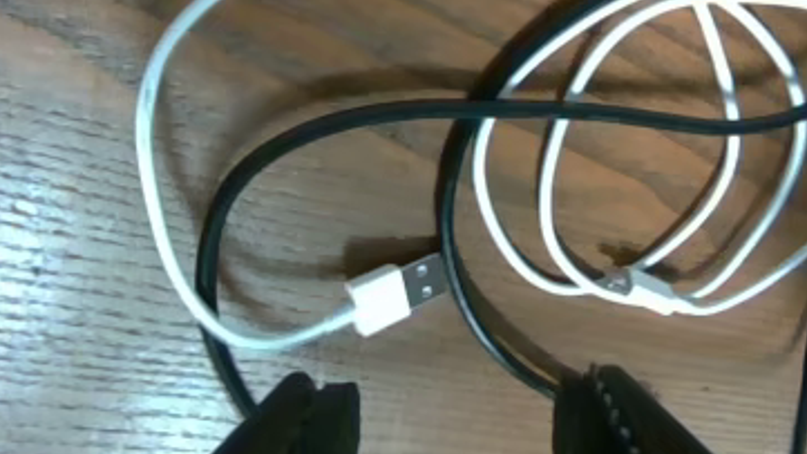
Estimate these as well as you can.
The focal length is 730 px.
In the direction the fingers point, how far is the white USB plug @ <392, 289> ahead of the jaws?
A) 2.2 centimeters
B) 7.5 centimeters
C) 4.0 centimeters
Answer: B)
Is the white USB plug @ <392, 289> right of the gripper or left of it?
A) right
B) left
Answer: B)
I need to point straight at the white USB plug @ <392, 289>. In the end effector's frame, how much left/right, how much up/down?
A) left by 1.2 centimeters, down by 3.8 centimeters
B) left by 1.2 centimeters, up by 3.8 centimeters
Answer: A)
